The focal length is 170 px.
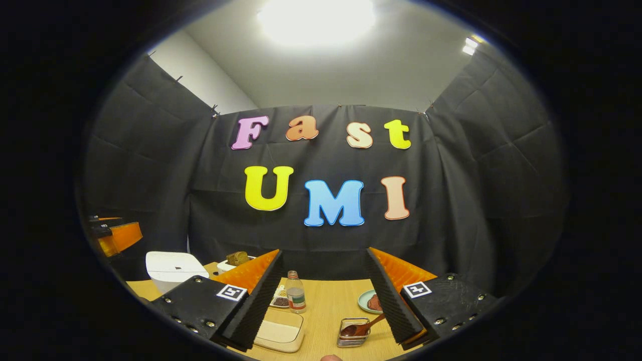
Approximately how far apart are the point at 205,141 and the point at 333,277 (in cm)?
144.7

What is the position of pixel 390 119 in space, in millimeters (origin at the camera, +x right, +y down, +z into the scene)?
(575, -613, 1172)

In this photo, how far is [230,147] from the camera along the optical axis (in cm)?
105.2

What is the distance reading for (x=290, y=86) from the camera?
213.9 centimetres

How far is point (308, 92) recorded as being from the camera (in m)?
2.299

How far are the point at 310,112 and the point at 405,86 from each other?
1.893 meters

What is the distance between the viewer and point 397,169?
0.996m

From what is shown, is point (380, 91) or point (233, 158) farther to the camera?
point (380, 91)

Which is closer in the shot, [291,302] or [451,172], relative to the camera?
[291,302]

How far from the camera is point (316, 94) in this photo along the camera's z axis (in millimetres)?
2340

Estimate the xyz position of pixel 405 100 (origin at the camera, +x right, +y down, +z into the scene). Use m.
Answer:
(1.432, -1.631, 2.166)

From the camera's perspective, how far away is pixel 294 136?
1100mm

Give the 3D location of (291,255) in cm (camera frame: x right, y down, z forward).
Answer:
(-18.2, 48.1, 84.9)

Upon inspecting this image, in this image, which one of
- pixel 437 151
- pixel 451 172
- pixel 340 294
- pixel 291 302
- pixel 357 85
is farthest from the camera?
pixel 357 85

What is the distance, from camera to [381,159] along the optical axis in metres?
1.027

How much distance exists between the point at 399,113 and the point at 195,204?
1845 millimetres

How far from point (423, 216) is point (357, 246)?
1.528 ft

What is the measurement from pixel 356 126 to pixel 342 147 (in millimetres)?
251

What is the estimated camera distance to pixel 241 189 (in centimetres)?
95.2

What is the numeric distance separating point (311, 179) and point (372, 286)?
774 millimetres

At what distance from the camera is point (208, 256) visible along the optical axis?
78.4cm

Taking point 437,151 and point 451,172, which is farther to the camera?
point 437,151

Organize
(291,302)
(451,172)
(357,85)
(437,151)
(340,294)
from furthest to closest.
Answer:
(357,85)
(437,151)
(451,172)
(340,294)
(291,302)
